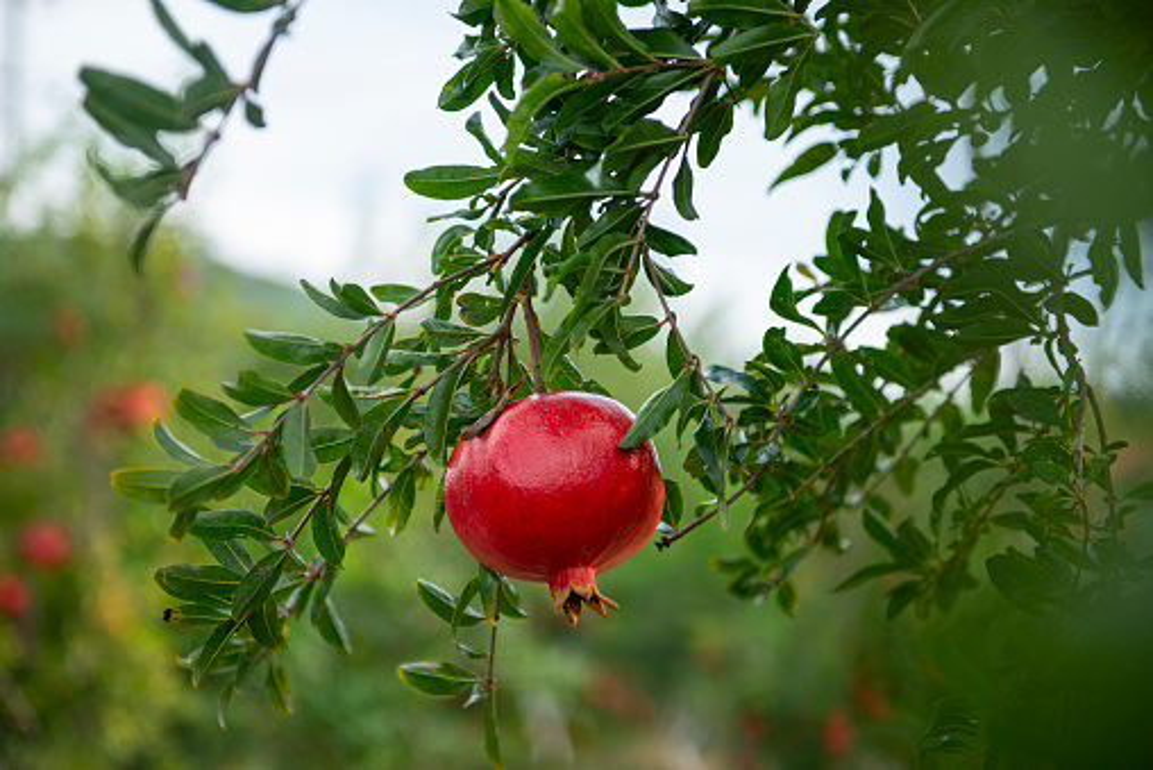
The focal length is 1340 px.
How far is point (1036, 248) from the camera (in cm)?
62.0
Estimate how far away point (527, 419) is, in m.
0.569
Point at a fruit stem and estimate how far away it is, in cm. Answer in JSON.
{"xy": [532, 335], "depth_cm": 60.9}
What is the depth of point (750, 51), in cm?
55.3
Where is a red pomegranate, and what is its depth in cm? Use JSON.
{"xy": [557, 494], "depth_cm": 55.9}
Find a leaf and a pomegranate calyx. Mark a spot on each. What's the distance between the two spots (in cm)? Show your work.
Leaf: pixel (137, 101), depth ≈ 45.1 cm
Pomegranate calyx: pixel (579, 593), depth ≈ 58.4 cm
Gap across the image ≈ 23.9 cm
Depth gap = 58.4 − 45.1 = 13.3 cm
Straight-line distance = √(gap across the image² + depth gap²) = √(23.9² + 13.3²) = 27.4 cm
